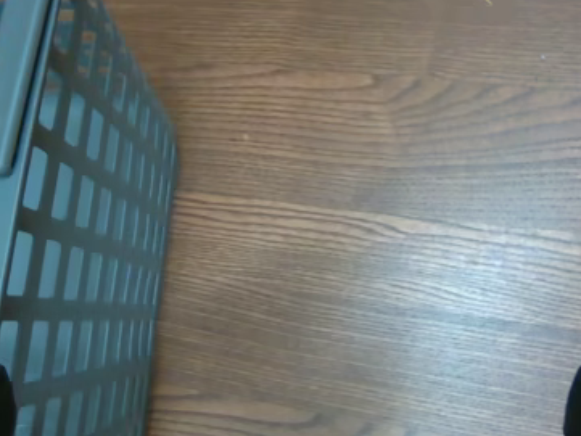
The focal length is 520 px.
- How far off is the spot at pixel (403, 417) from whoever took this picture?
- 401 mm
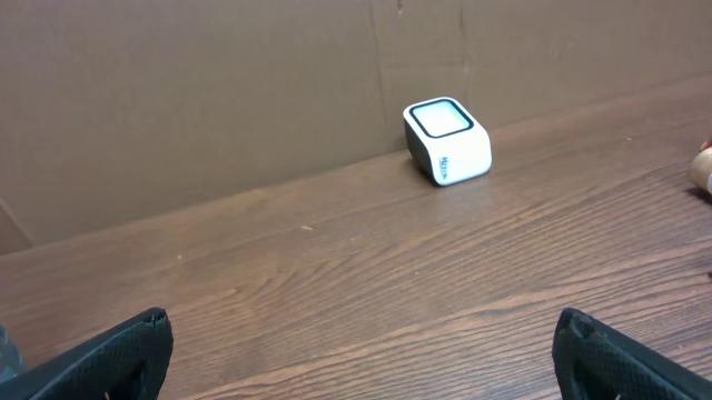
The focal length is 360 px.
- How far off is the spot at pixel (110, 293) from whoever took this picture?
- 434 mm
